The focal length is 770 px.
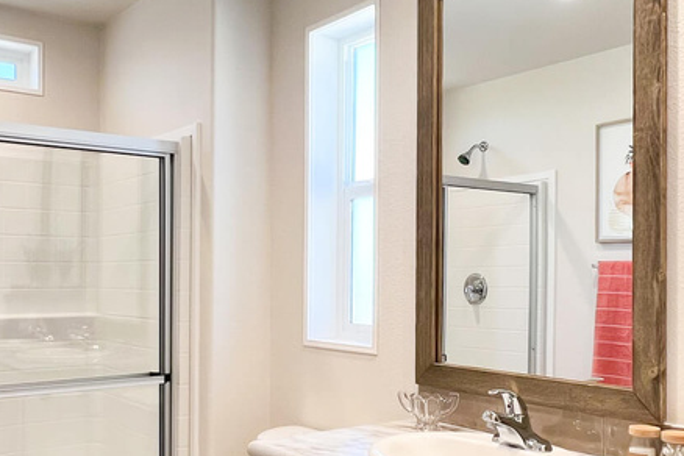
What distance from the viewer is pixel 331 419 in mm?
2546

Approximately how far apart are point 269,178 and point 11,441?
1.28m

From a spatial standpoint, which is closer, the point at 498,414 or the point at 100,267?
the point at 498,414

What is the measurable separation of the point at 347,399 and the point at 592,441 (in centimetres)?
90

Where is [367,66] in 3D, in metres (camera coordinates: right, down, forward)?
(0.09, -0.55, 2.72)

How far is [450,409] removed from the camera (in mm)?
2056

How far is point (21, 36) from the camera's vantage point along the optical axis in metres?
3.52

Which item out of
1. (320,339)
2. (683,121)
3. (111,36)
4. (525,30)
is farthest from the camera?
(111,36)

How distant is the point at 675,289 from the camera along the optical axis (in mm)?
1656

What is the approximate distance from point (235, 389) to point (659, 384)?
1555 millimetres

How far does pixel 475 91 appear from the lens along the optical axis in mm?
2118

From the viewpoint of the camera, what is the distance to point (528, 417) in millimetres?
1882

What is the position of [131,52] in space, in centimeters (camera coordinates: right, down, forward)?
(-92, -75, 342)

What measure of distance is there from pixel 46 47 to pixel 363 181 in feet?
6.04

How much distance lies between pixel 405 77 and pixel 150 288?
1.25m

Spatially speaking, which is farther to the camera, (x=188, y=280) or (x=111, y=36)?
(x=111, y=36)

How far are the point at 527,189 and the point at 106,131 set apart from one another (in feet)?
7.74

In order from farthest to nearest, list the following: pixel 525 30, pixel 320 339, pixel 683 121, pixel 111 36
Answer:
pixel 111 36
pixel 320 339
pixel 525 30
pixel 683 121

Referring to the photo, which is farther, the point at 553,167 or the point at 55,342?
the point at 55,342

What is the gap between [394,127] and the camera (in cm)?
236

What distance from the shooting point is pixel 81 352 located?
274 cm

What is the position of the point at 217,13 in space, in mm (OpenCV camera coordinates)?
(-446, -757, 2818)

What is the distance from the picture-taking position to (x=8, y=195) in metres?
2.60
